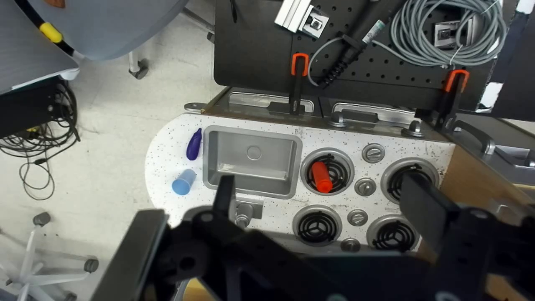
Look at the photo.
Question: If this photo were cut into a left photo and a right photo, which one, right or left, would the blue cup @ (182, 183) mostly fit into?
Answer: Left

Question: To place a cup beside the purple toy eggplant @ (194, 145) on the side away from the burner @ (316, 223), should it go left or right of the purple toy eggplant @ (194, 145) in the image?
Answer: Left

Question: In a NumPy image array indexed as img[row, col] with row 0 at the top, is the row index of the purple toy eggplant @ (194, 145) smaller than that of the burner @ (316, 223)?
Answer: Yes

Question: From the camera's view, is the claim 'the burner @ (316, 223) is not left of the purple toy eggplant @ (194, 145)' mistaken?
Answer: No

